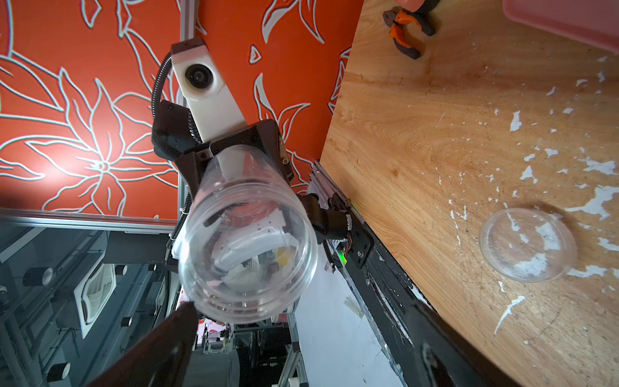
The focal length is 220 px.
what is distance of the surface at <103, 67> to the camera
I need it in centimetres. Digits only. 53.3
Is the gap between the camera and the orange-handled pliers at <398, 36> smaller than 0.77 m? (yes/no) Yes
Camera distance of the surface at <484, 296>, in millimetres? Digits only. 239
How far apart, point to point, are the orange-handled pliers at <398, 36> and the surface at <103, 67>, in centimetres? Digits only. 68.2
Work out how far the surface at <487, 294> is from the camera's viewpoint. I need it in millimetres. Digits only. 237
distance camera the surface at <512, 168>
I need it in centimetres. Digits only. 22.9
